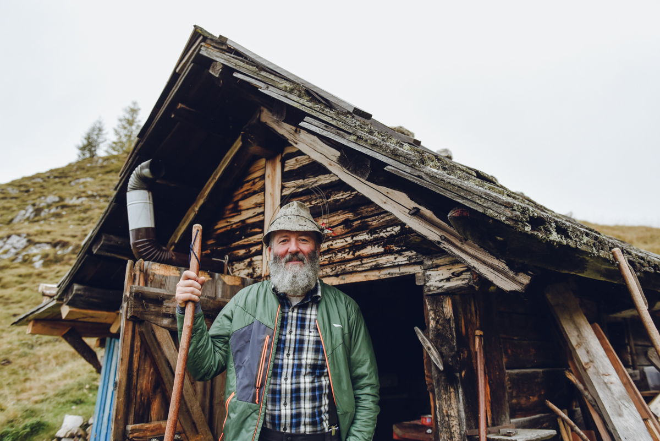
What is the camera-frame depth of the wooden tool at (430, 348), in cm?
290.6
